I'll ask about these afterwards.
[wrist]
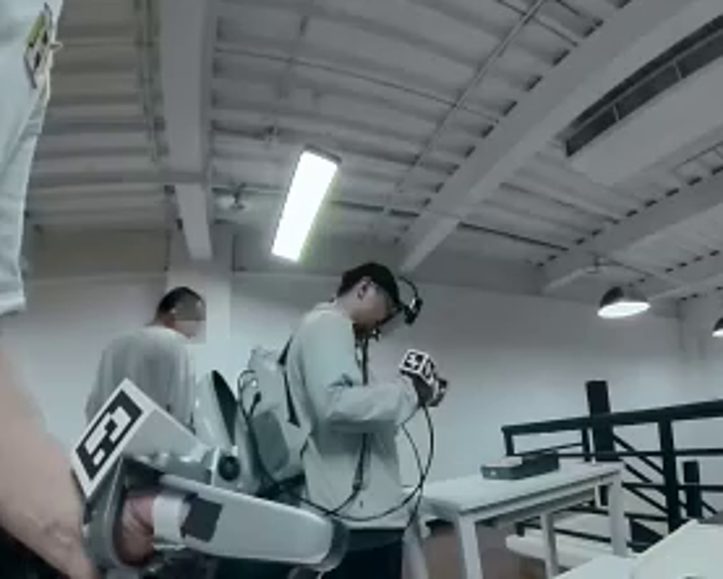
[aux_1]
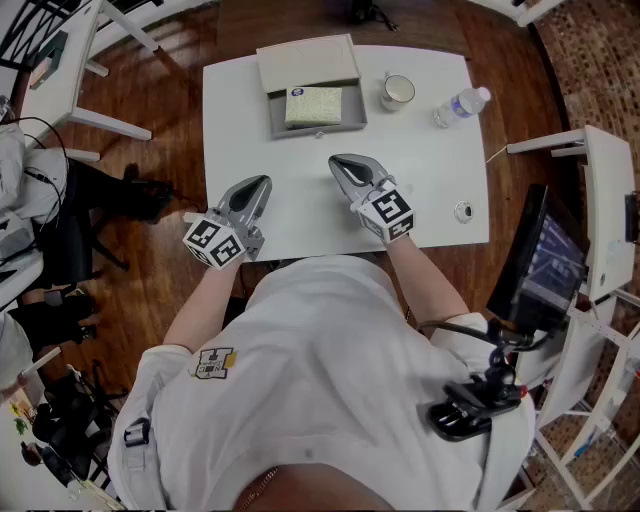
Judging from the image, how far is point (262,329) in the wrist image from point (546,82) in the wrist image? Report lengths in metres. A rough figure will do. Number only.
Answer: 3.0
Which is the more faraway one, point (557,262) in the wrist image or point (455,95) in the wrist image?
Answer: point (557,262) in the wrist image
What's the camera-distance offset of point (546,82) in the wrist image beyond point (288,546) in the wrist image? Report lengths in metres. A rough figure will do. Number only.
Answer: 2.0
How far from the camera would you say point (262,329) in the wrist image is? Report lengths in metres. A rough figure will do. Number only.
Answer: 3.9
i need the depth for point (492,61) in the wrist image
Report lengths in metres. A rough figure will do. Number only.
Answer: 2.2
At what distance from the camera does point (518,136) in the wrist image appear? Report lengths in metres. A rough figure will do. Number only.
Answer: 2.4
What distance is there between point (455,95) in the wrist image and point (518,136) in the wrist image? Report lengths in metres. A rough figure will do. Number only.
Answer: 0.5
